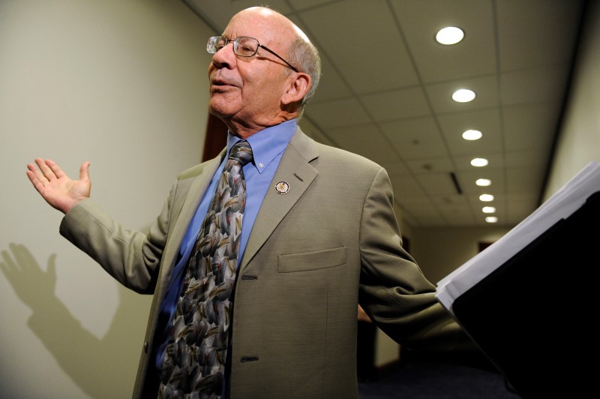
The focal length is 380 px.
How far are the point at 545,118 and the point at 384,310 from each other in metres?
3.88

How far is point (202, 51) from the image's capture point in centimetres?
283

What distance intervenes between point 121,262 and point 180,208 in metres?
0.26

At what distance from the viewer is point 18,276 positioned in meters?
1.63

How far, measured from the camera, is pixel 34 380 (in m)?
1.65

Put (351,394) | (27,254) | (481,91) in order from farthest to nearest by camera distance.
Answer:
(481,91), (27,254), (351,394)

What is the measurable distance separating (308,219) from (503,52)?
9.05 feet

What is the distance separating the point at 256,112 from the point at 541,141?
435cm

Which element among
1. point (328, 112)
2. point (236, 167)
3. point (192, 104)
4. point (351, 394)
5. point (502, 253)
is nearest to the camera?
point (502, 253)

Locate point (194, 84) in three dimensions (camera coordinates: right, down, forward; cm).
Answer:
(-76, -83, 274)

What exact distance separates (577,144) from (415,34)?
1513 mm

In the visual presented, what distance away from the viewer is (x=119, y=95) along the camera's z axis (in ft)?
7.06

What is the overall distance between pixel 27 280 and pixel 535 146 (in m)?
5.04

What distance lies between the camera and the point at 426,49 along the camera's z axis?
2.94 meters

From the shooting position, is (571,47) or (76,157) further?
(571,47)

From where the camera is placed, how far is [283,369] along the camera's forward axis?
861mm

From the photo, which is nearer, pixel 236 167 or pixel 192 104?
pixel 236 167

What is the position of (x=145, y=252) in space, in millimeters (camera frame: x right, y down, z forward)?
(-513, 176, 1261)

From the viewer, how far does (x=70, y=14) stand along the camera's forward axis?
1887 millimetres

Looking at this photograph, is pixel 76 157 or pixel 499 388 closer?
pixel 76 157

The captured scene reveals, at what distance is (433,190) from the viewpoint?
6.58 m

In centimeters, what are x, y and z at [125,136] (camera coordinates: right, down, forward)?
(-100, -36, 217)

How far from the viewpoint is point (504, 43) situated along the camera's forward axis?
2816mm
